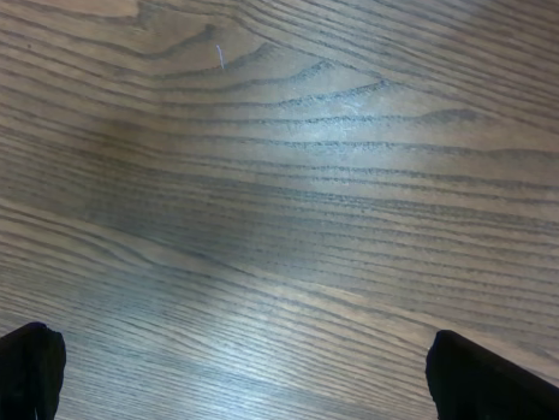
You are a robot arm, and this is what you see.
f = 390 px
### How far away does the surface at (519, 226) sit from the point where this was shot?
23.8 cm

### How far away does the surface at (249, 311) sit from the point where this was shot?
23.6 cm

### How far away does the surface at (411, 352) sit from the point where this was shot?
25.2 cm

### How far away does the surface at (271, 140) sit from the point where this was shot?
21.3 cm

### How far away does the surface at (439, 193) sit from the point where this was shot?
22.9 cm

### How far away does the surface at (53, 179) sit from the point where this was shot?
20.6 cm

